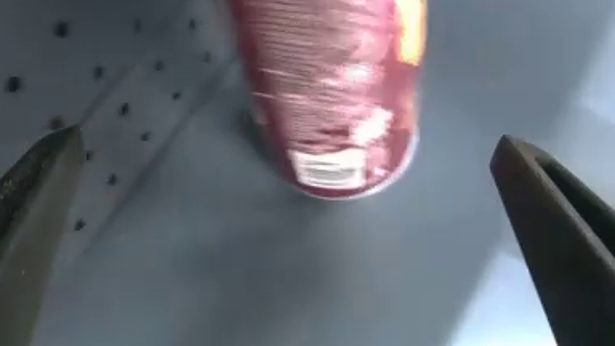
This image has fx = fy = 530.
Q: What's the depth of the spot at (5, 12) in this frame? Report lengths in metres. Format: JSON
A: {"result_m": 0.148}
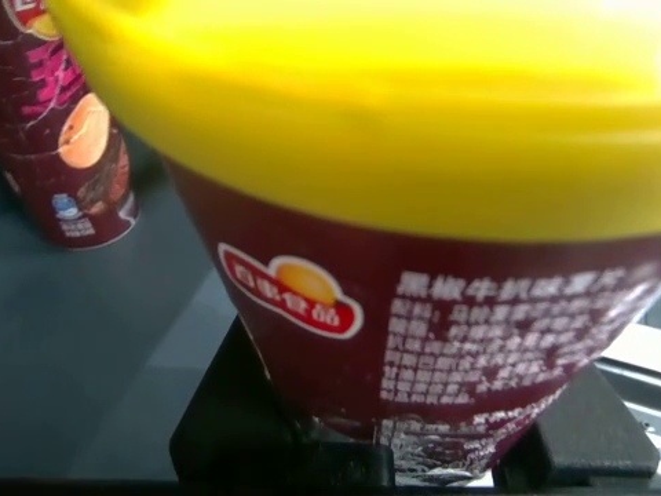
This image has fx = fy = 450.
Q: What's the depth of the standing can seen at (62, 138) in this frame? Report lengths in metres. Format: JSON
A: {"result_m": 0.242}
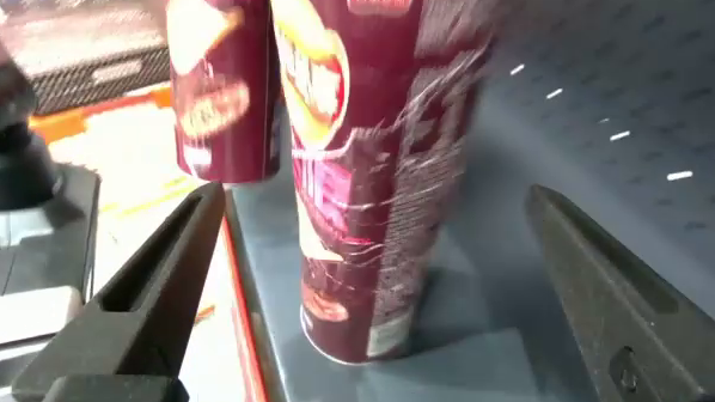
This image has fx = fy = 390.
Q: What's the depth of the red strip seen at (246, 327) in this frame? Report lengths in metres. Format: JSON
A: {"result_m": 0.237}
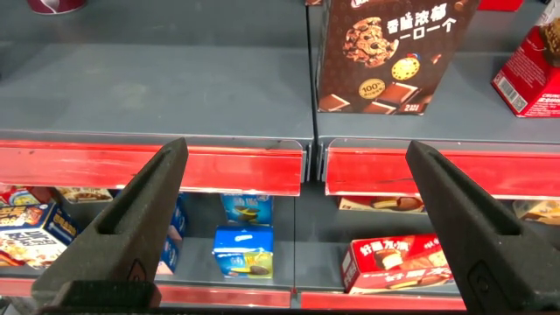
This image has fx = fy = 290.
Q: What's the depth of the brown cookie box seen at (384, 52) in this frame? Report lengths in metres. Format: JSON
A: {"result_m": 0.195}
